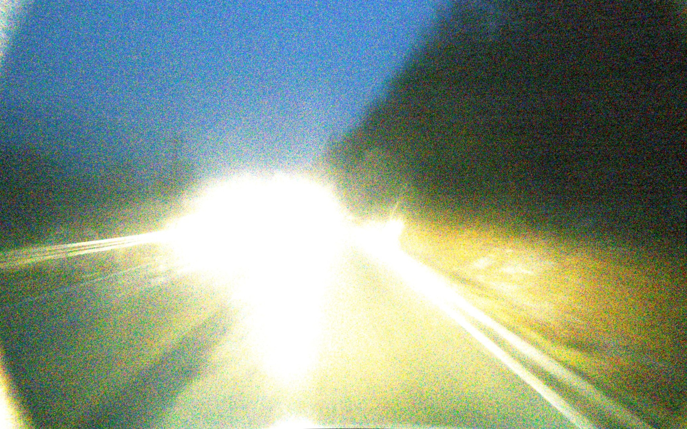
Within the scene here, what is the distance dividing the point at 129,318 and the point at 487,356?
4.90 meters

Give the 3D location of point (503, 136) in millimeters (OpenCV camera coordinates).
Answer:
(6709, -3106, 25090)

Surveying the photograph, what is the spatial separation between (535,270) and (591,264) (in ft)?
5.80

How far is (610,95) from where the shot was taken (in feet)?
56.6

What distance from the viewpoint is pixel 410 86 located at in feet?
127

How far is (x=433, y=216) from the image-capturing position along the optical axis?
1123 inches

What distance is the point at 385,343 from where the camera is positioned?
6750 mm

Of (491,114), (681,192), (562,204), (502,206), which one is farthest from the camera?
(491,114)

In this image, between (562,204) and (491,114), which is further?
(491,114)

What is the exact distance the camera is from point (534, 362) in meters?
5.98

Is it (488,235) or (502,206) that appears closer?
(488,235)

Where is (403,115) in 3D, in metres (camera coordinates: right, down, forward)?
(3.47, -5.85, 36.98)

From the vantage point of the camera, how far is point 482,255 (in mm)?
15083

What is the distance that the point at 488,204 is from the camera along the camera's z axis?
69.7 ft

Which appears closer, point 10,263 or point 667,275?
point 667,275

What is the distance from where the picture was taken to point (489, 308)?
8.64m

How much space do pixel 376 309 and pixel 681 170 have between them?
258 inches

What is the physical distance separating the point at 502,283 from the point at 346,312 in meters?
4.36

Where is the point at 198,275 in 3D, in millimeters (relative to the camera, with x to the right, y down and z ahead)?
(-3547, 1456, 13579)

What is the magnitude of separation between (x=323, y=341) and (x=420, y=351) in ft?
3.81

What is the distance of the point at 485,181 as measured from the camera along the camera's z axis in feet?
81.2

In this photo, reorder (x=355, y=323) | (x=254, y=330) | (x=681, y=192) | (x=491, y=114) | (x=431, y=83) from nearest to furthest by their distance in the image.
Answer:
(x=254, y=330)
(x=355, y=323)
(x=681, y=192)
(x=491, y=114)
(x=431, y=83)

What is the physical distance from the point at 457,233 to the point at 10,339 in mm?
15483
